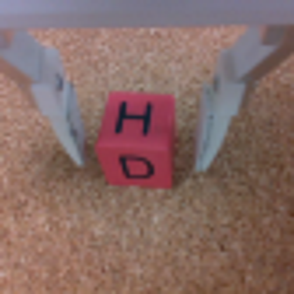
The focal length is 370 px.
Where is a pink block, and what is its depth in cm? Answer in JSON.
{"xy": [134, 145], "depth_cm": 16.4}
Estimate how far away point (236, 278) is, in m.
0.163
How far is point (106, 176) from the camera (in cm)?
18.9
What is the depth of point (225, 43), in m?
0.261
